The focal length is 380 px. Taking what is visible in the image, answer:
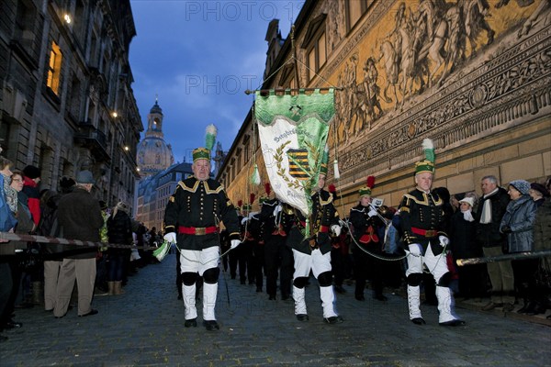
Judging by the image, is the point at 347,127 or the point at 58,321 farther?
the point at 347,127

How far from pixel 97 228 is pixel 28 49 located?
10.1 m

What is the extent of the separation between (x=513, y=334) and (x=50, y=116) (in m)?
16.2

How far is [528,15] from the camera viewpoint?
5613 millimetres

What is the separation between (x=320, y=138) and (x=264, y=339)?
2.92m

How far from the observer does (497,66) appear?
20.3 feet

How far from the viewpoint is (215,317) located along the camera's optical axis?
15.3ft

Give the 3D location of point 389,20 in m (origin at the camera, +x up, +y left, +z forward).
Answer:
(4.25, -2.98, 9.79)

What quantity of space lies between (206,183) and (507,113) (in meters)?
4.84

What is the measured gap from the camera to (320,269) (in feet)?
16.4

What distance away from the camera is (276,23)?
88.9ft

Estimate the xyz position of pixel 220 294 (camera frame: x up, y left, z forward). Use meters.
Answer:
(-2.14, 1.06, 7.27)

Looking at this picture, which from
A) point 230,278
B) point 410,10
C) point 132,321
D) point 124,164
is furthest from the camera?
point 124,164

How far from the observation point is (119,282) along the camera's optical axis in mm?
7531

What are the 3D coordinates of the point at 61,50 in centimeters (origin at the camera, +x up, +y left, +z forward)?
(565, 903, 1588)

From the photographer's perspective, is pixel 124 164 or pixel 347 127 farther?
pixel 124 164

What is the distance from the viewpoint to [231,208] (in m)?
5.01

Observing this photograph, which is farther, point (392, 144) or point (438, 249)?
point (392, 144)

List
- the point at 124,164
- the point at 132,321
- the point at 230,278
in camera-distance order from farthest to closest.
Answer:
the point at 124,164, the point at 230,278, the point at 132,321

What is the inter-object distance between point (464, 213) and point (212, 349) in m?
4.49

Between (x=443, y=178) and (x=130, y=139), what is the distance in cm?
3710

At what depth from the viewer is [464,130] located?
6879 mm

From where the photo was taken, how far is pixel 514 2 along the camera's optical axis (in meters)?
5.88
